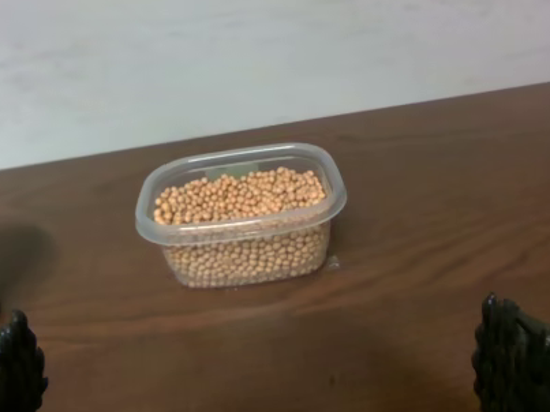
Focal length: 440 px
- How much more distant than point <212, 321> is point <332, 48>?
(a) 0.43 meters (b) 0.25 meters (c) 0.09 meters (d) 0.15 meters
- b
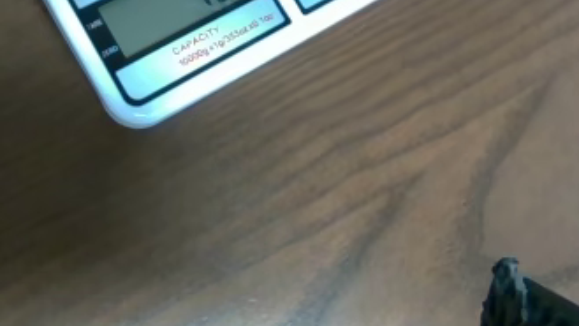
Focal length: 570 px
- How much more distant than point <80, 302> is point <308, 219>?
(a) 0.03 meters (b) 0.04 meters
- a
